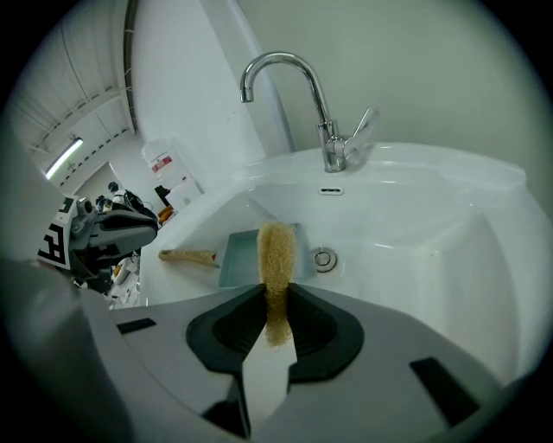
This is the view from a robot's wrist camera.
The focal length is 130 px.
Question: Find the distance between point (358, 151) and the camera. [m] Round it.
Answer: 0.20

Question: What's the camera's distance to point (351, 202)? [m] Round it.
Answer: 0.25

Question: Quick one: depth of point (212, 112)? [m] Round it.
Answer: 0.44

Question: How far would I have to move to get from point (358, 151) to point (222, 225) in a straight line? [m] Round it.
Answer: 0.40

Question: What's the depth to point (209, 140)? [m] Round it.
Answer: 0.59

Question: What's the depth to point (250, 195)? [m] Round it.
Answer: 0.43

